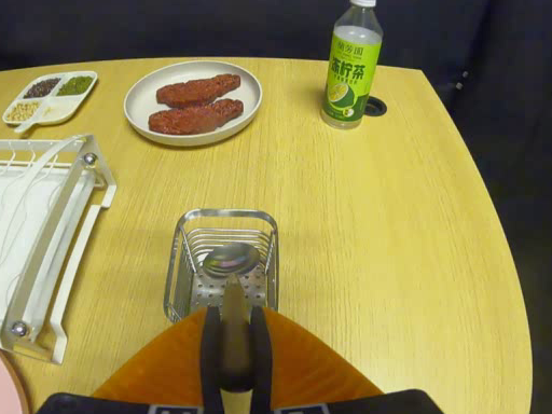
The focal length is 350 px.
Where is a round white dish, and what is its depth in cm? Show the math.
Position in the image: (149, 95)
Endpoints: (124, 107), (260, 99)
Size in the image = sqrt((260 - 124)^2 + (107 - 99)^2) = 136 px
True size ≈ 19.7 cm
Depth = focal length * true size / size in the image = 350 * 19.7 / 136 = 50.7 cm
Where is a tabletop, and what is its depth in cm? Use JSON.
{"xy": [404, 225], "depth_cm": 34.2}
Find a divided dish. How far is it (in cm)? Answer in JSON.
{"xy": [51, 96], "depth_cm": 52.7}
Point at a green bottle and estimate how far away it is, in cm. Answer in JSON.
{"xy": [352, 61], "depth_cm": 37.8}
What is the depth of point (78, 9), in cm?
58.1
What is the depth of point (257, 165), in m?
0.41
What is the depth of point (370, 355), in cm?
24.8
